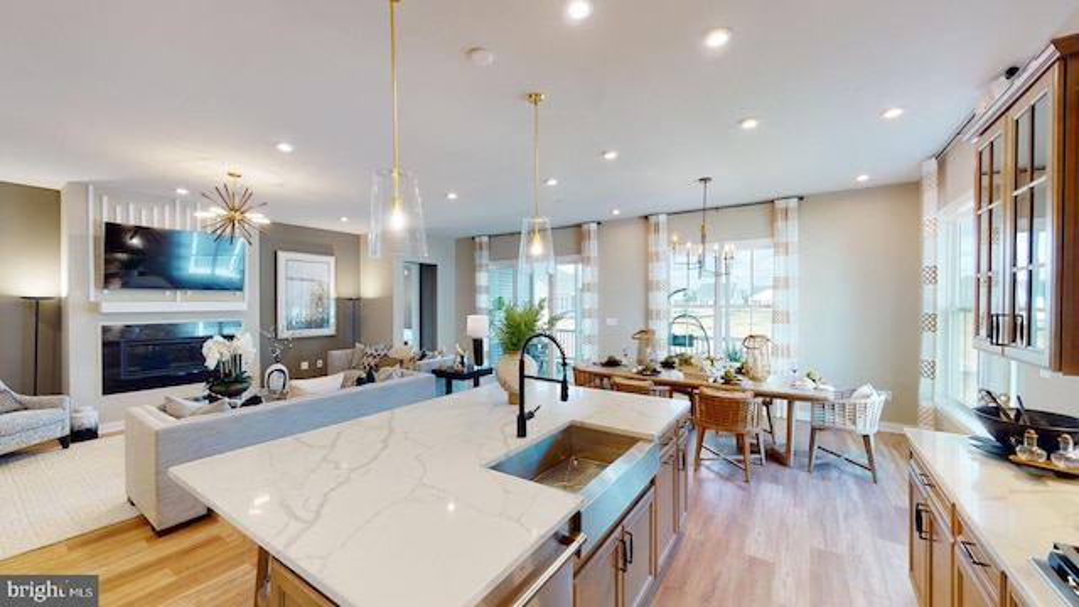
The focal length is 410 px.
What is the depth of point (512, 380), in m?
2.33
